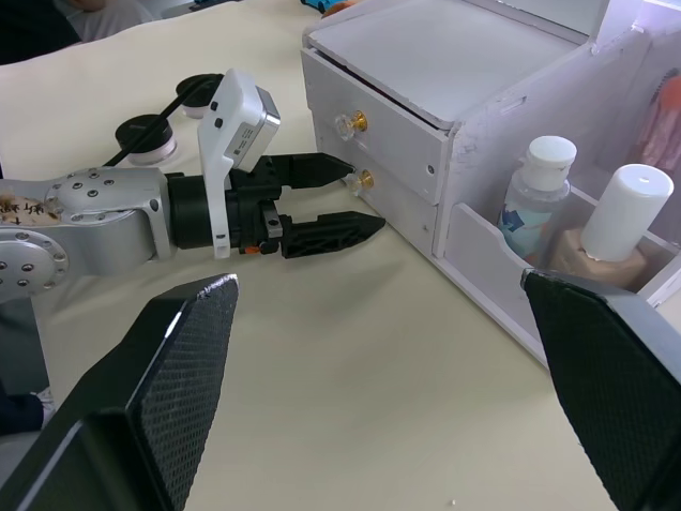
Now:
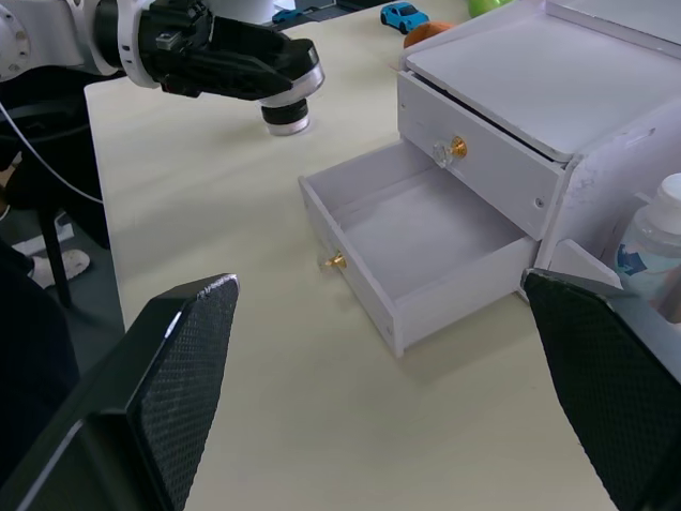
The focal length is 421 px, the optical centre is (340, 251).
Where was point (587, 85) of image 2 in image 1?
[471, 58]
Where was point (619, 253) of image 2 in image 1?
[503, 212]
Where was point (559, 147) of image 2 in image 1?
[441, 115]
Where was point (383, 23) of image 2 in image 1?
[303, 2]
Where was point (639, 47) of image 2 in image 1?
[518, 24]
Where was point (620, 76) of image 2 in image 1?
[500, 50]
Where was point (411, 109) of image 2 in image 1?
[317, 86]
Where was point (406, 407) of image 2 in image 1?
[322, 370]
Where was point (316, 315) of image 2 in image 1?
hidden
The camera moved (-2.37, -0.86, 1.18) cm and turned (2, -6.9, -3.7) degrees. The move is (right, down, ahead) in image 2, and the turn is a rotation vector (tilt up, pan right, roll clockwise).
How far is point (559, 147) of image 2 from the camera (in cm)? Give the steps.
In image 1: (441, 115)
Lens distortion: small
Without the rotation = (441, 115) rotated by (-2, 6.9, 3.7) degrees = (504, 135)
Shift in x = 504 − 559 = -55 px
Pixels from centre = 504 − 340 = 164 px
Depth = (focal length × move right − pixels from centre × move ahead) / shift = (421 × (-2.37) − 164 × 1.18) / (-55) = (-997.77 − 193.52) / (-55) = -1191.29 / (-55) = 21.7 cm
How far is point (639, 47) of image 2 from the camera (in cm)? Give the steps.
In image 1: (518, 24)
Lens distortion: small
Without the rotation = (518, 24) rotated by (-2, 6.9, 3.7) degrees = (592, 43)
Shift in x = 592 − 639 = -47 px
Pixels from centre = 592 − 340 = 252 px
Depth = (focal length × move right − pixels from centre × move ahead) / shift = (421 × (-2.37) − 252 × 1.18) / (-47) = (-997.77 − 297.36) / (-47) = -1295.13 / (-47) = 27.6 cm
